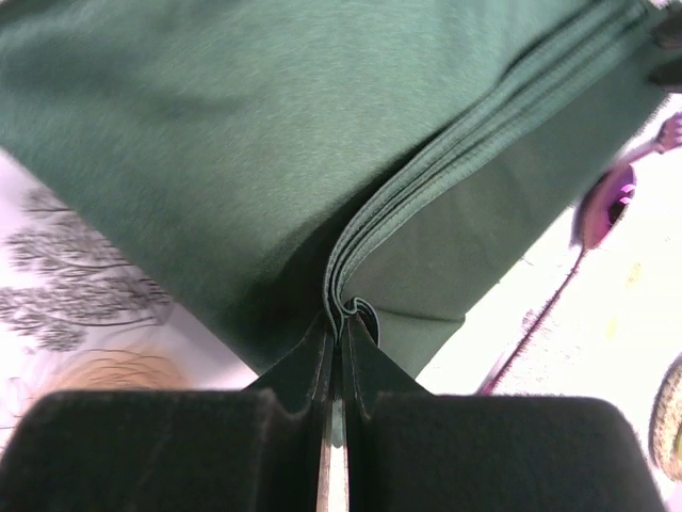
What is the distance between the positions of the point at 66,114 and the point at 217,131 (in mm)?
37

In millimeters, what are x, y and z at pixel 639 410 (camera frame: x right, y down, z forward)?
(266, 133, 368)

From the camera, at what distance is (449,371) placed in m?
0.21

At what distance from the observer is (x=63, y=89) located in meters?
0.10

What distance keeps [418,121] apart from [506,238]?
0.07 meters

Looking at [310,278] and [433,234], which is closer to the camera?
[310,278]

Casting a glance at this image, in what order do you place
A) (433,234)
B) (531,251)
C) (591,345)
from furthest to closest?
(591,345)
(531,251)
(433,234)

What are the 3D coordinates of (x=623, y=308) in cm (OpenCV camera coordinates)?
(20.6, 3.5, 30.2)

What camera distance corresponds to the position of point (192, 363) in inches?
5.24

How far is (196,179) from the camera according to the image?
4.71 inches

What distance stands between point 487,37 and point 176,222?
14.1cm

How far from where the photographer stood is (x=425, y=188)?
0.16m

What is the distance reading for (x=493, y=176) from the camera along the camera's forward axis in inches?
7.14

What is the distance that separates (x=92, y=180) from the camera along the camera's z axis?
106 mm

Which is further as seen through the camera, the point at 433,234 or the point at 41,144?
the point at 433,234

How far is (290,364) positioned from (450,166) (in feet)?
0.36

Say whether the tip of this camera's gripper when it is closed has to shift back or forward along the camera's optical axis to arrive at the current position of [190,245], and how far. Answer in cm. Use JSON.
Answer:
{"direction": "back", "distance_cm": 2.6}

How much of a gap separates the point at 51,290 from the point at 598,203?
25.1 centimetres

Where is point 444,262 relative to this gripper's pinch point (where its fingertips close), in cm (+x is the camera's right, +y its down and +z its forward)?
(4.5, -1.8, 2.9)

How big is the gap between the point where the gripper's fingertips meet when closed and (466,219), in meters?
0.07

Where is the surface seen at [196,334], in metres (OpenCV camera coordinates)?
(-0.046, 0.023, 0.132)

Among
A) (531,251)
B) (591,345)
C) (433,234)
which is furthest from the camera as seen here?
(591,345)

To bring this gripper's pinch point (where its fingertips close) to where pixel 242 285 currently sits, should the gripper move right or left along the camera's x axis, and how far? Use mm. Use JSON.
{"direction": "left", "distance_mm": 30}

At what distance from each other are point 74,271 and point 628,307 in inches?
13.59

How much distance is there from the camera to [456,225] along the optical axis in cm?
17.7

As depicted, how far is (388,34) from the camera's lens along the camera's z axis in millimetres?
144

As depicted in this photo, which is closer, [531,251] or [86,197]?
[86,197]
